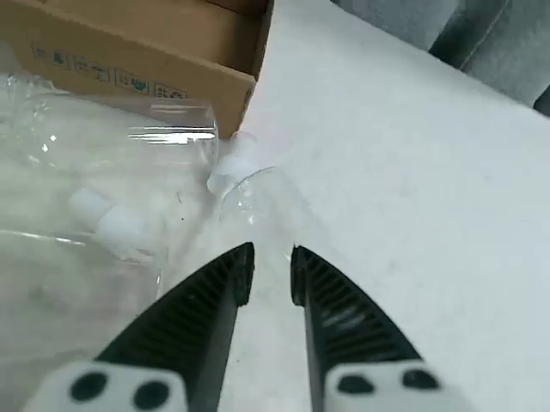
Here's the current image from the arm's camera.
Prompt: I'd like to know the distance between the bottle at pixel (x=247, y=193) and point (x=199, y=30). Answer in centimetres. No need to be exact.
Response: 19 cm

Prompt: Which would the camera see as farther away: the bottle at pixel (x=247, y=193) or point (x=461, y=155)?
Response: point (x=461, y=155)

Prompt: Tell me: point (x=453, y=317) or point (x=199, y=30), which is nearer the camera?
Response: point (x=453, y=317)

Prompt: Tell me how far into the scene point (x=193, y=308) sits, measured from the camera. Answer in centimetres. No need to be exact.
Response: 10 cm

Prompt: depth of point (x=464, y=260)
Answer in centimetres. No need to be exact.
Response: 31 cm

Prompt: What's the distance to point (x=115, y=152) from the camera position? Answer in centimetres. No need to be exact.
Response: 25 cm

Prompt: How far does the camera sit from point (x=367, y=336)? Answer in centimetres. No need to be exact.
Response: 9 cm

